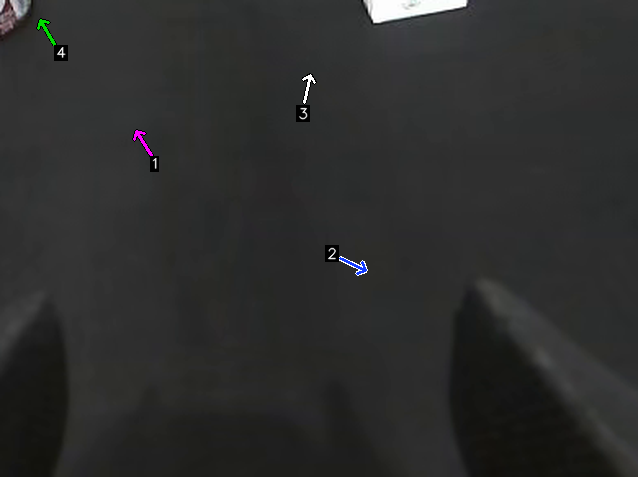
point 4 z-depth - 15.0 inches
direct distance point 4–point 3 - 5.5 inches
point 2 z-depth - 11.6 inches
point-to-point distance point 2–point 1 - 4.7 inches
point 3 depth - 13.8 inches
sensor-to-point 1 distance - 13.3 inches
